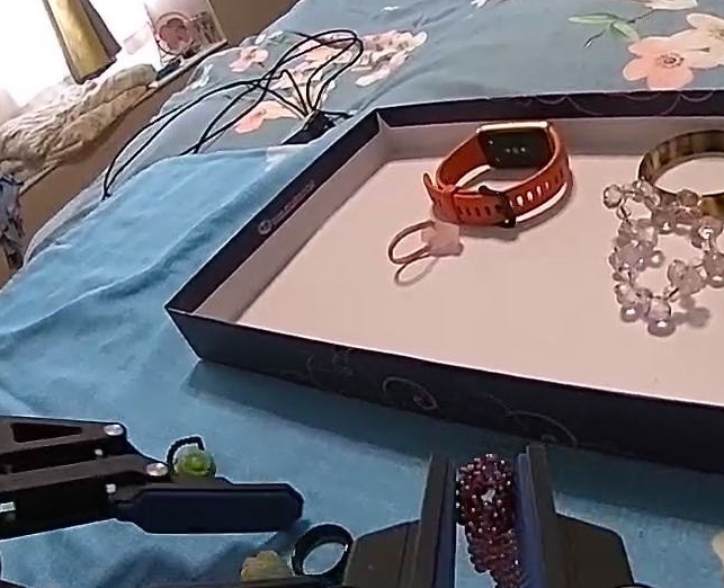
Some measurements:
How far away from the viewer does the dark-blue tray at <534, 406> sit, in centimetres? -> around 19.8 centimetres
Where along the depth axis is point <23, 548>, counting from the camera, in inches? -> around 10.8 inches
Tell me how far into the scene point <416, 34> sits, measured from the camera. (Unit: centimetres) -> around 100.9 centimetres
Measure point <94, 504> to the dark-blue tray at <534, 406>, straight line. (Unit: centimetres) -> around 14.3 centimetres
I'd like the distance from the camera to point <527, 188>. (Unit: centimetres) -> around 30.2 centimetres
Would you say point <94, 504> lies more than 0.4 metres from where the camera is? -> no
